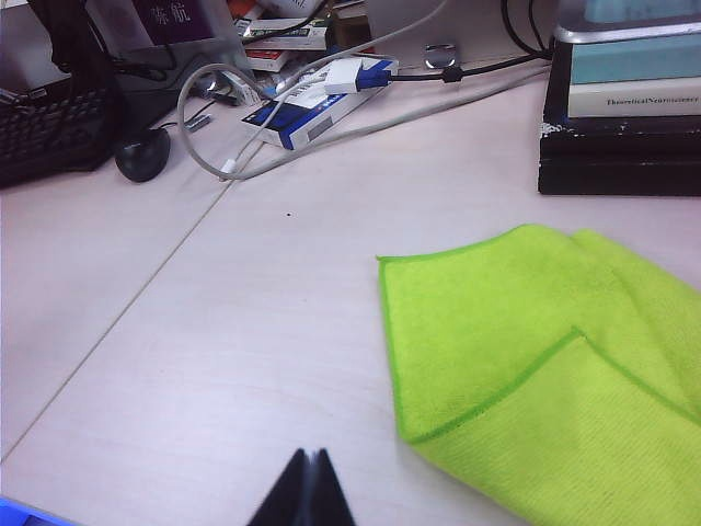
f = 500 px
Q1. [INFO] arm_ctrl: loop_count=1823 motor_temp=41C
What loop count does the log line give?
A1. 1823

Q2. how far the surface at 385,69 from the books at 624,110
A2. about 317 millimetres

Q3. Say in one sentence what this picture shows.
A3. It shows a pale desk with a folded bright green cloth on it and cables, books and computer gear towards the back.

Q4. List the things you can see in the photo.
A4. A green cloth, a computer mouse, a keyboard, cables, small boxes, books and the dark tip of a gripper.

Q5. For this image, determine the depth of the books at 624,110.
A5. about 378 millimetres

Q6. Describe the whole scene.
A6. A bright green cloth lies partly folded on the right side of a light-coloured tabletop. Behind it are a looping pale cable, some boxes and a stack of books on a black object, with a black mouse and keyboard at the left. The dark tip of a gripper pokes in at the bottom edge.

